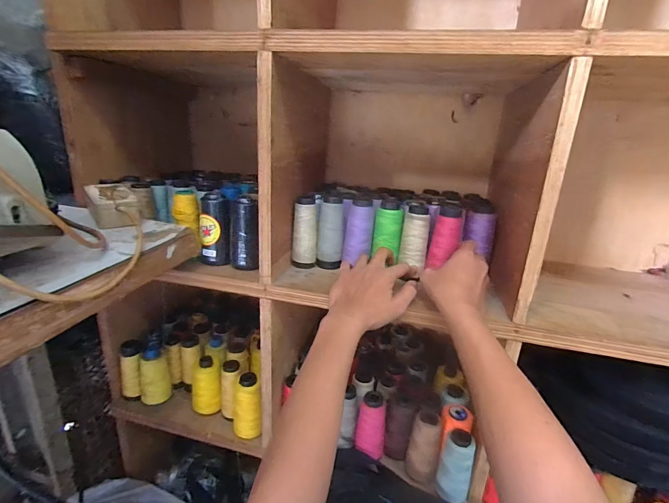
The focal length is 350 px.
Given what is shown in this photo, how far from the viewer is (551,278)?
59.9 centimetres

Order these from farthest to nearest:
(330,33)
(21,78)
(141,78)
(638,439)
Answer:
(141,78) > (21,78) > (638,439) > (330,33)

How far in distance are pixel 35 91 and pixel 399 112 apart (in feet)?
2.072

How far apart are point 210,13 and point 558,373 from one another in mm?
963

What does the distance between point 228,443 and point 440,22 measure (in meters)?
0.845

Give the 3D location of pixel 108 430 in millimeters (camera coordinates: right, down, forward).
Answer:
(-531, 421, 812)

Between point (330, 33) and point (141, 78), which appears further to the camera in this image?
point (141, 78)

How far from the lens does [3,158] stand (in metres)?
0.312

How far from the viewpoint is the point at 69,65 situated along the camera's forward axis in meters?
0.516

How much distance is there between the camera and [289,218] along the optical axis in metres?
0.550

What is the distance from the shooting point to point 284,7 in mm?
434

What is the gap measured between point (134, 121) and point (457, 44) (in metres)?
0.586

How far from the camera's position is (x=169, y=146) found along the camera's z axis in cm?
75.8

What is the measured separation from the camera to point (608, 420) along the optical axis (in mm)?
494

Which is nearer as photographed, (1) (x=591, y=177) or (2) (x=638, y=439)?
(2) (x=638, y=439)

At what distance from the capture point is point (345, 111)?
712mm

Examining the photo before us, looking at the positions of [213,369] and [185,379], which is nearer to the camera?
[213,369]

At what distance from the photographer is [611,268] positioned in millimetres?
682

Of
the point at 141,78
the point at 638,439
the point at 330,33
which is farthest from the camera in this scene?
the point at 141,78

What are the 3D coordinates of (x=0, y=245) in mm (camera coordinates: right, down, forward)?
(-302, -6, 313)

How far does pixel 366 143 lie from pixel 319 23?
0.748 ft

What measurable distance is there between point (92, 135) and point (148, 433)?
1.996 feet

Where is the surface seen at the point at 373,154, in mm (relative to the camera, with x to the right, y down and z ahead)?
(82, -203, 730)
